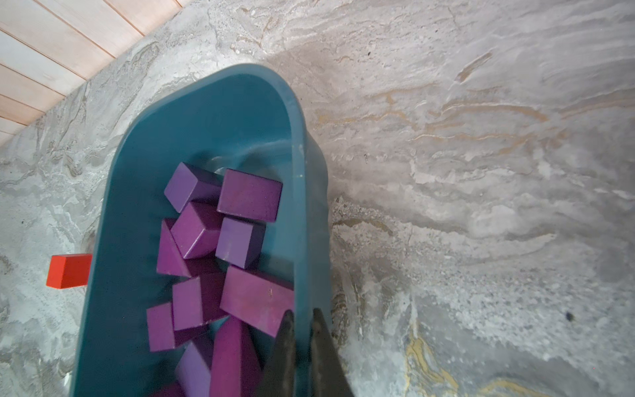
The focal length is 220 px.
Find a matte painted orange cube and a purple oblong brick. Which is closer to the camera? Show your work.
Matte painted orange cube: pixel (69, 269), depth ≈ 23.5 cm
Purple oblong brick: pixel (250, 193), depth ≈ 16.5 cm
Depths: 16.5 < 23.5
Closer: purple oblong brick
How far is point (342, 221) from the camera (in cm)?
16.0
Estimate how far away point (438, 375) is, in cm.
12.6
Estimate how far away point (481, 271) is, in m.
0.126
